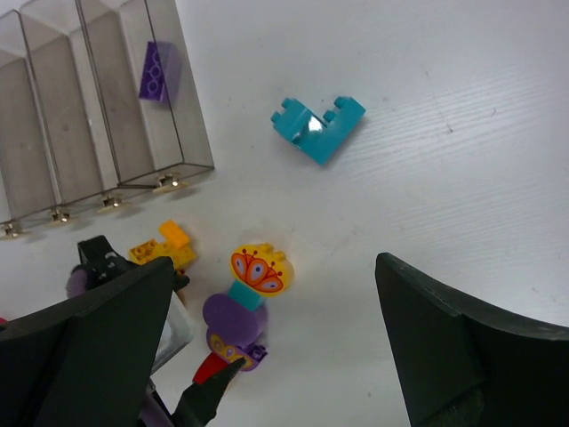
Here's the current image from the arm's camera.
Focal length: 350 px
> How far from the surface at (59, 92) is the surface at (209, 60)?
about 0.217 meters
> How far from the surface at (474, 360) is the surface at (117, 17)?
about 0.495 meters
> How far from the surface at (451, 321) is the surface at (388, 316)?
about 0.053 meters
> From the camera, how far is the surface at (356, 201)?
about 0.346 meters
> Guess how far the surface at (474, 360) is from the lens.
about 0.071 meters
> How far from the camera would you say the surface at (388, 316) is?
about 0.132 meters
